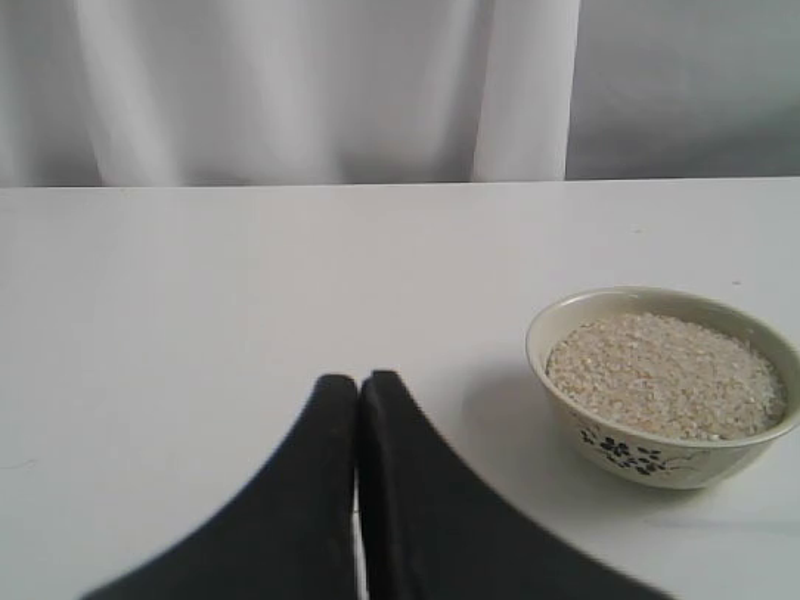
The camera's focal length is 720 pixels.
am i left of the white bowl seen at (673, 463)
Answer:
yes
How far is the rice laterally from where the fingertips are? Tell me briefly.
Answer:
Maybe 15.1 centimeters to the right.
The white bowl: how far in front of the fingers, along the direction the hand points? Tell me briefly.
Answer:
Estimated 15.2 centimeters.
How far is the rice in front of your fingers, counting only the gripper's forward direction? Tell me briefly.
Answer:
Roughly 21.3 centimeters ahead of the tips.
